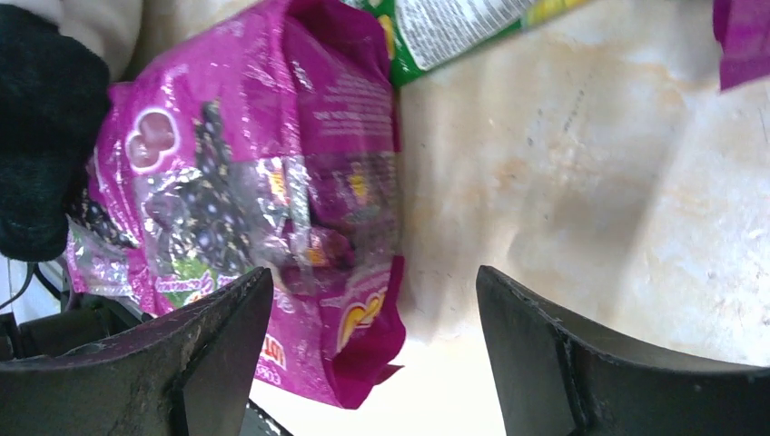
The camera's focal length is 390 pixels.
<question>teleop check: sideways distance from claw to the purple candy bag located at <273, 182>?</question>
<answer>Left by 3.6 centimetres.</answer>
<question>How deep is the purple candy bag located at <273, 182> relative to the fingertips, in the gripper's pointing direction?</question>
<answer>~2.0 centimetres.</answer>
